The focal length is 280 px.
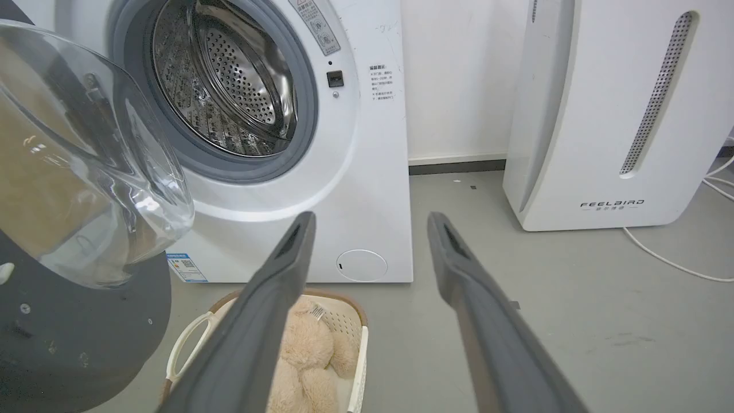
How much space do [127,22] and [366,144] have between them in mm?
389

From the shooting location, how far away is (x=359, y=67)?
1.243 ft

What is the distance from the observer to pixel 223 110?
0.740 m

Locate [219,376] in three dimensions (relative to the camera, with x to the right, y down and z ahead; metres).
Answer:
(-0.030, 0.036, 0.057)

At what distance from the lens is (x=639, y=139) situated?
0.544 metres

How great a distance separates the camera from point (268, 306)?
0.074 meters

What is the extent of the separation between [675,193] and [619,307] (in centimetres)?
30.2

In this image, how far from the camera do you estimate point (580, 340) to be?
0.522 metres

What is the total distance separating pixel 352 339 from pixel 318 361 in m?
0.081

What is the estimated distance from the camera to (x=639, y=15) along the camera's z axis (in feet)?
1.373

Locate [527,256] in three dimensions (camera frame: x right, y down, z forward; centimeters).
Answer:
(40.3, 13.4, 69.6)

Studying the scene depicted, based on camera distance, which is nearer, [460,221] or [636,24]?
[636,24]

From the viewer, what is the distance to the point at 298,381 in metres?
0.443

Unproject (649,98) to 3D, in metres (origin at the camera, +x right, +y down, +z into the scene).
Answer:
(0.518, -0.190, 0.491)

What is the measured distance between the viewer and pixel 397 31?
348 mm

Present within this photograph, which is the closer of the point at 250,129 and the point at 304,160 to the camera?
the point at 304,160

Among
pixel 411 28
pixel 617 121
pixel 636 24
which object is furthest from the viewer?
pixel 411 28

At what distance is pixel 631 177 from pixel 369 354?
26.61 inches

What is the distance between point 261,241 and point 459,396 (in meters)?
0.482

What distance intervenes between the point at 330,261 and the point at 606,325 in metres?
0.571

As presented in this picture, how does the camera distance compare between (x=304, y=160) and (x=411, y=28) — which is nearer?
(x=304, y=160)

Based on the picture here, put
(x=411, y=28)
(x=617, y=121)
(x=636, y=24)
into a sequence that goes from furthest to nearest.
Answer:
1. (x=411, y=28)
2. (x=617, y=121)
3. (x=636, y=24)

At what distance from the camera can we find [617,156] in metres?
0.570
